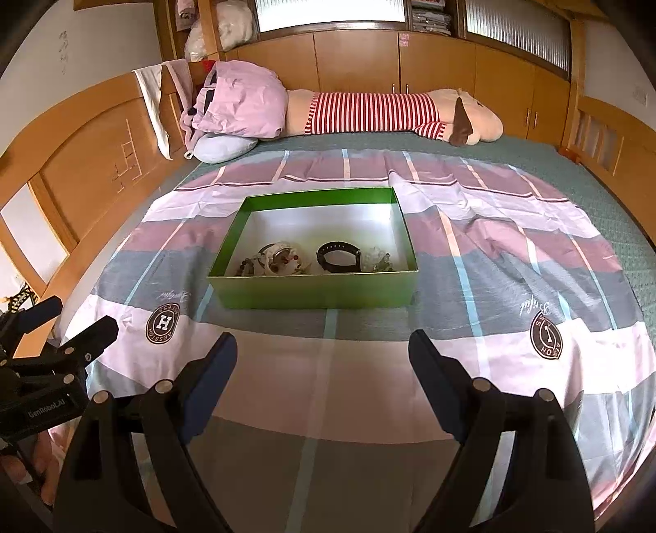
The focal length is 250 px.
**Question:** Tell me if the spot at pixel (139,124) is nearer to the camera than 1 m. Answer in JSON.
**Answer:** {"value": true}

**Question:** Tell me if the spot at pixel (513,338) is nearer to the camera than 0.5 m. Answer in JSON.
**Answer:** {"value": true}

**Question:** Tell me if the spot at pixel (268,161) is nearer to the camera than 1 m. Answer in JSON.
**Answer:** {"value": true}

